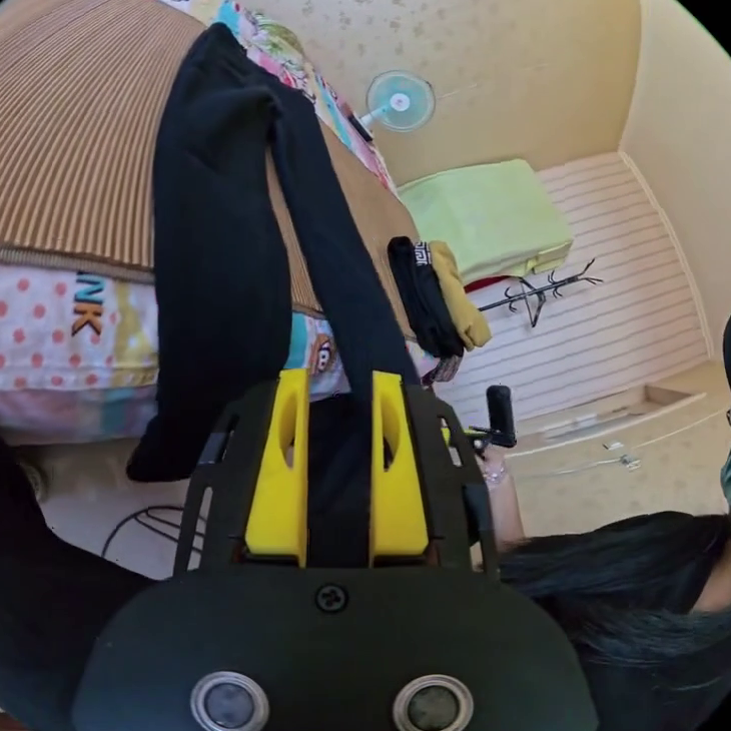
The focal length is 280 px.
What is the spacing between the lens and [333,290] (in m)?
0.52

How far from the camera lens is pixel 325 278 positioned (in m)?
0.52

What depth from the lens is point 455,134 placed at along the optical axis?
2.06 meters

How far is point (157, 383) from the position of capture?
0.25 m

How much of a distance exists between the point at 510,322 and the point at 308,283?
2995 millimetres

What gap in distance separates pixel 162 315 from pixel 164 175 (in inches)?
7.50

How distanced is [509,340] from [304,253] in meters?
3.01

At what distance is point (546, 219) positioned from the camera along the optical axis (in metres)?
2.30

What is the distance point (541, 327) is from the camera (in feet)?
9.19

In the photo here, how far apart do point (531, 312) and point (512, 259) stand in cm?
62.2

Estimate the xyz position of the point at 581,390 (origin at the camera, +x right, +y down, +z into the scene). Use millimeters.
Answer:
(2453, 247, 2680)

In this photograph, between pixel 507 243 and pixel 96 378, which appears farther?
pixel 507 243

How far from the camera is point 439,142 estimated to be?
2139 mm

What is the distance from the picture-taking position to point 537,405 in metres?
2.94

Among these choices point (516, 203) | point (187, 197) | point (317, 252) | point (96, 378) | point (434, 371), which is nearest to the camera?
point (96, 378)

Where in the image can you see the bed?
(20,158)

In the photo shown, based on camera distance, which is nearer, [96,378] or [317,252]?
[96,378]

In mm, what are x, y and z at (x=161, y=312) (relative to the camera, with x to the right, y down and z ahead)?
(-211, -57, 245)
